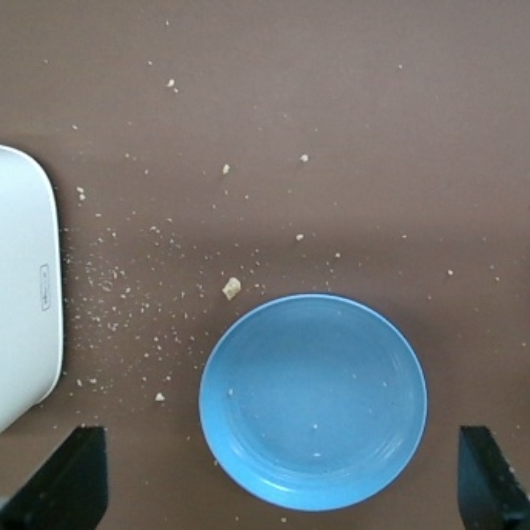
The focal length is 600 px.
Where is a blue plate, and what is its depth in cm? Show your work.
Location: (311, 399)
Edges: (234, 324), (390, 480)
Apparent size = sqrt((390 - 234)^2 + (480 - 324)^2) = 221 px
Actual size: about 19.5 cm
Distance = focal length * actual size / apparent size = 600 * 19.5 / 221 = 52.9 cm
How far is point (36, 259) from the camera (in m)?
0.469
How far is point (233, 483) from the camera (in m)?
0.549
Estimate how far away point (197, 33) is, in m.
0.504
